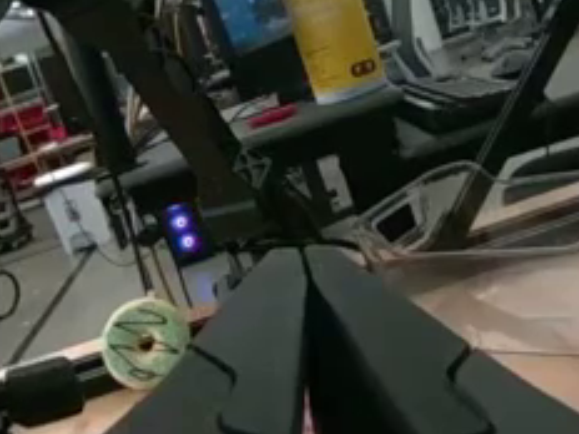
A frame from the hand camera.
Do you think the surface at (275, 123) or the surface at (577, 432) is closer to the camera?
the surface at (577, 432)
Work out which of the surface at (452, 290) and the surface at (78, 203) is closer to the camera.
the surface at (452, 290)
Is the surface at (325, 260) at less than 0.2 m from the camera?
yes
